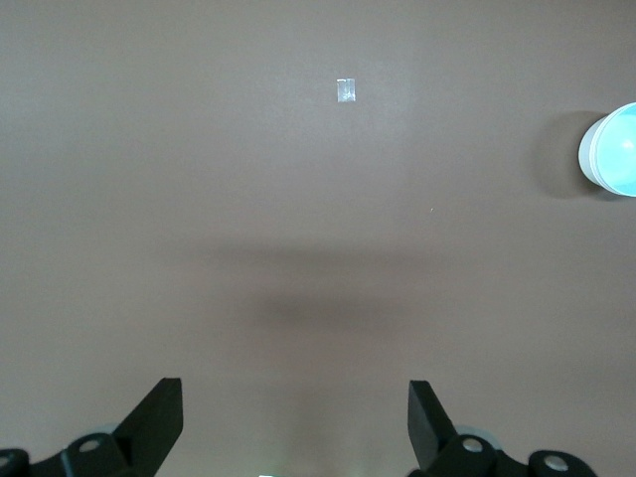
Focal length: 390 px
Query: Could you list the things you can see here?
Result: A cup, a small shiny square, two gripper fingers and a plain surface
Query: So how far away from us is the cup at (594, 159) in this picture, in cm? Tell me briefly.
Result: Its depth is about 50.4 centimeters.
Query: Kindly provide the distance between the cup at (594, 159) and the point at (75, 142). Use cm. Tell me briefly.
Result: About 72.9 centimeters, straight-line.
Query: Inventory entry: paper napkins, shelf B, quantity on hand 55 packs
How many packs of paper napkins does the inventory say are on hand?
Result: 55 packs
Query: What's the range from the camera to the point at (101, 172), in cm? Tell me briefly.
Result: Its depth is about 57.1 centimeters.
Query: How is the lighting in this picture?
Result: The lighting is soft and a bit dim, with blurry shadows on the surface.
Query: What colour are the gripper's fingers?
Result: Black
